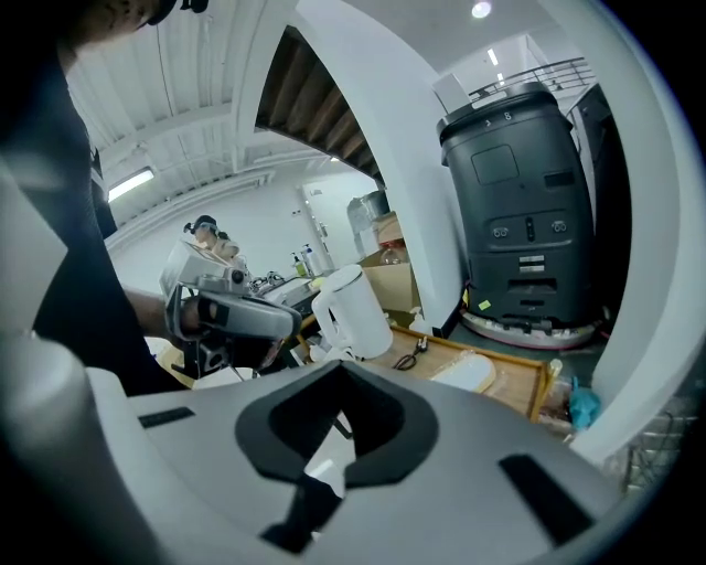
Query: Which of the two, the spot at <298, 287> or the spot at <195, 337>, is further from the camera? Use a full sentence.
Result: Measured from the camera, the farther of the spot at <298, 287> and the spot at <195, 337> is the spot at <298, 287>.
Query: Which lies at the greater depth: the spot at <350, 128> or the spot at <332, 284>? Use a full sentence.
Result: Comparing the spot at <350, 128> with the spot at <332, 284>, the object at greater depth is the spot at <350, 128>.
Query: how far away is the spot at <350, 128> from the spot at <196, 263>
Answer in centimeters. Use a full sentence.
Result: Taking depth into account, the spot at <196, 263> and the spot at <350, 128> are 237.8 cm apart.
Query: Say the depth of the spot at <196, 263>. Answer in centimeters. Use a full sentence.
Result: The z-distance from the camera to the spot at <196, 263> is 15.0 cm.
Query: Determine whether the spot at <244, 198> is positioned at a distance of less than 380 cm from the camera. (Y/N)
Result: Y
